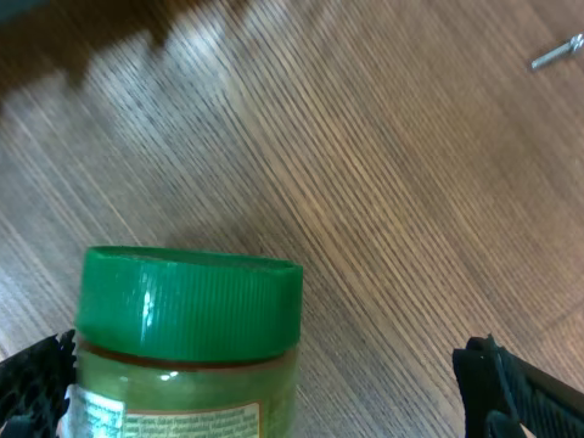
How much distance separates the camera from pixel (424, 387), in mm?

164

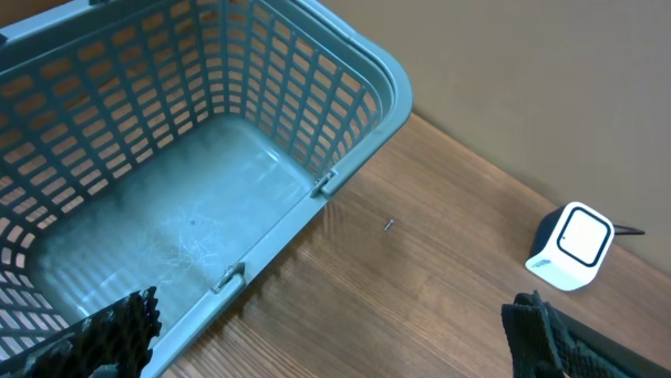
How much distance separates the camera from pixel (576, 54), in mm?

503

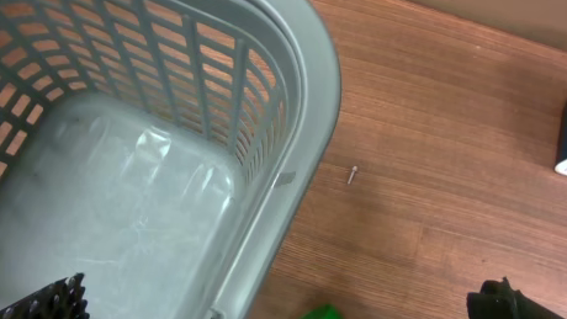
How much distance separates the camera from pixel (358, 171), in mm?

468

